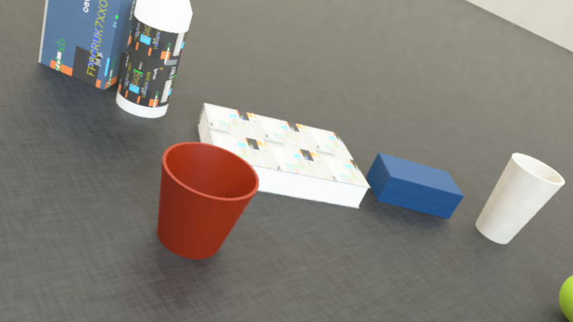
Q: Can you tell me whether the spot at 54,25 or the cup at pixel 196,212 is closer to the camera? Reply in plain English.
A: Between the spot at 54,25 and the cup at pixel 196,212, the one closer to the camera is the cup at pixel 196,212.
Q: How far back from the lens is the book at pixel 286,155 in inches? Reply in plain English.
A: The distance from the camera to the book at pixel 286,155 comes out to 24.8 inches.
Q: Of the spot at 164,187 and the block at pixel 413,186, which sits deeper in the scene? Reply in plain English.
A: Given the spot at 164,187 and the block at pixel 413,186, the farther one from the lens is the block at pixel 413,186.
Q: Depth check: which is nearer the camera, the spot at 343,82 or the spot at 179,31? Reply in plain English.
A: Of the spot at 343,82 and the spot at 179,31, nearest the camera position is the spot at 179,31.
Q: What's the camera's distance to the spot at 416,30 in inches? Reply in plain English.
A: The z-distance from the camera to the spot at 416,30 is 77.0 inches.
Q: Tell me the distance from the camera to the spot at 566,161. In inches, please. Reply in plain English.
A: Relative to the camera, the spot at 566,161 sits at a depth of 46.1 inches.
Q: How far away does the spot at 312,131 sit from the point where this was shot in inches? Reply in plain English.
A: The depth at the spot at 312,131 is 28.4 inches.
